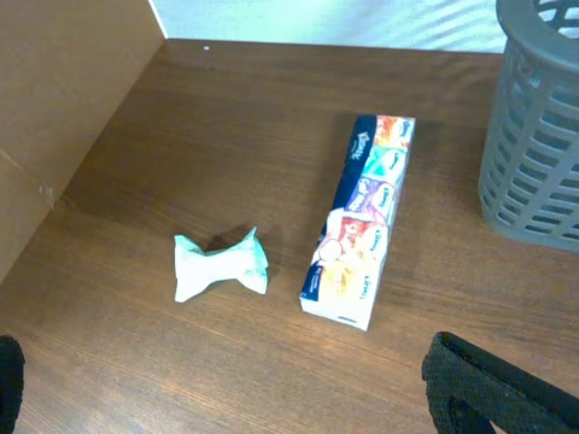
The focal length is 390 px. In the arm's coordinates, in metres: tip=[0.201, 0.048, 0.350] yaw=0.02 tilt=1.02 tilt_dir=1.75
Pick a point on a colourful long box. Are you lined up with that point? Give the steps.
Colourful long box: pixel (338, 294)
Spot straight below the gripper: (323, 430)
Offset right in the image: about 0.030 m
Offset up in the image: about 0.121 m
Image right, in the arm's axes = (cos(yaw), sin(yaw)) = (cos(0.02), sin(0.02)) = (1.000, 0.020)
Image up, in the arm's axes = (-sin(yaw), cos(yaw)) = (-0.020, 1.000)
Move = offset right * image right + offset up * image up = 0.030 * (1.000, 0.020) + 0.121 * (-0.020, 1.000) = (0.028, 0.122) m
New position = tip + move = (0.201, 0.048) + (0.028, 0.122) = (0.229, 0.170) m
Length of the move = sqrt(0.028^2 + 0.122^2) = 0.125 m
Lined up (within 0.02 m)? 0.125 >= 0.02, so no
